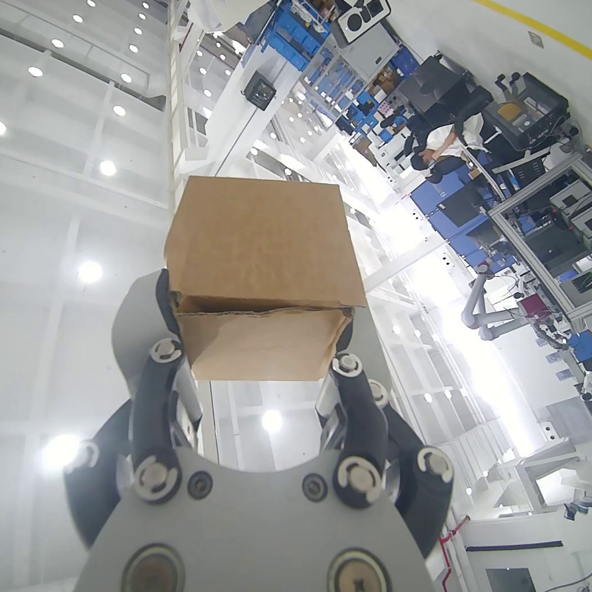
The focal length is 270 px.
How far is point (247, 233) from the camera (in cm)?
11.2
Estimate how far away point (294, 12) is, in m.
5.307
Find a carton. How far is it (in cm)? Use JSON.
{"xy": [261, 251], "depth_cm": 10.7}
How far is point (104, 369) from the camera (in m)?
5.887
